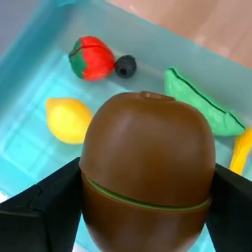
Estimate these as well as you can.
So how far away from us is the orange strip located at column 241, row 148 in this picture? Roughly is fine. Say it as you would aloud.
Two hundred twenty-six millimetres
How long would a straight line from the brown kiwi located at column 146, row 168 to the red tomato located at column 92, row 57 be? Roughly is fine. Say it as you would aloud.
One hundred seventy-nine millimetres
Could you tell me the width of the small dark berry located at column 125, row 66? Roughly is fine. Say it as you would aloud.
Twenty-two millimetres
